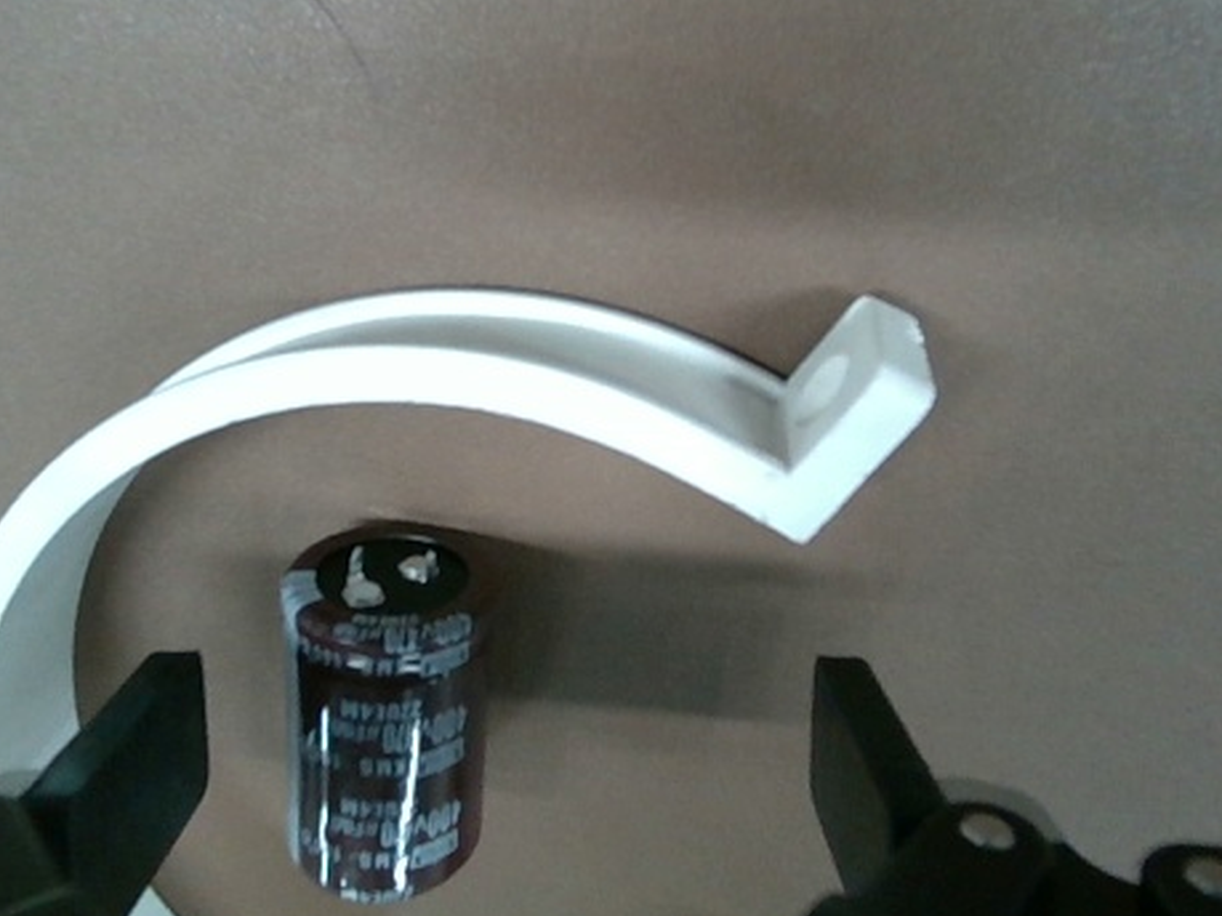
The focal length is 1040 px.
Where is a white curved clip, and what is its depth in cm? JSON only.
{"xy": [509, 382], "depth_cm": 12.3}
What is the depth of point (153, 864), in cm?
13.4
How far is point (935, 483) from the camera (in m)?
0.146
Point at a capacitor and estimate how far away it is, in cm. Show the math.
Location: (387, 712)
Edges: (378, 525), (391, 900)
Size in the image = √((391 - 378)² + (900 - 525)²) = 375 px
Physical size ≈ 5.3 cm
Distance from the camera = focal length · physical size / size in the image = 1040 · 5.3 / 375 = 14.7 cm
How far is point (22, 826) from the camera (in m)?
0.105
